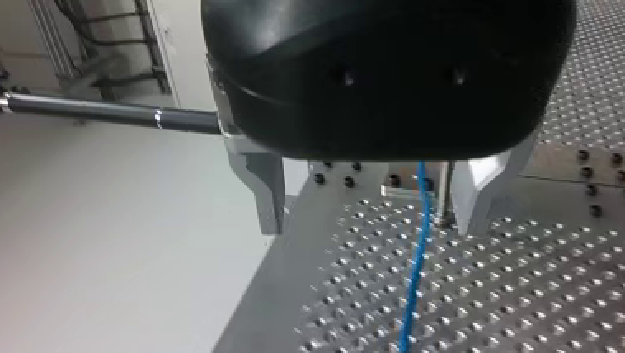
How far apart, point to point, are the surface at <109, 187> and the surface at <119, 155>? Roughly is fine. 8 in
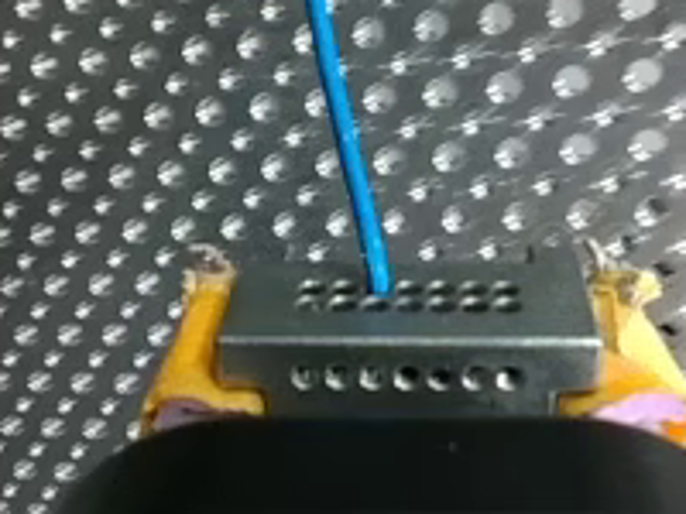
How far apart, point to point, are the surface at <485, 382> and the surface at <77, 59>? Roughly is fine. 12 in
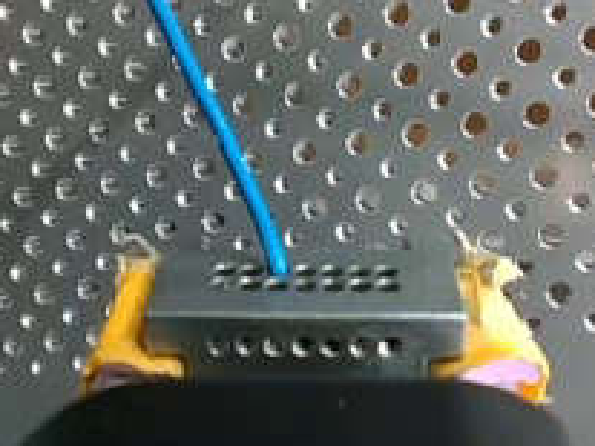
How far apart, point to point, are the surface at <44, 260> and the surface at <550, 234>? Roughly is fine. 8 in
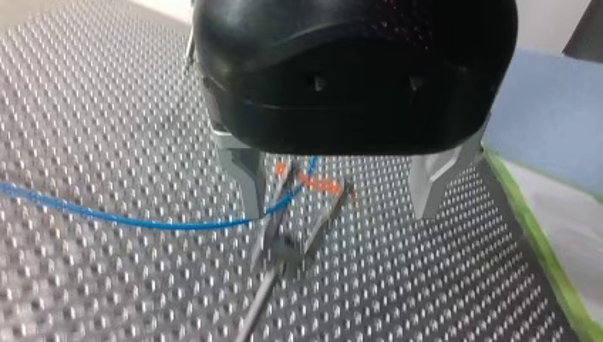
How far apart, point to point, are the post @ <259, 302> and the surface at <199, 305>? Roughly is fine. 4 in
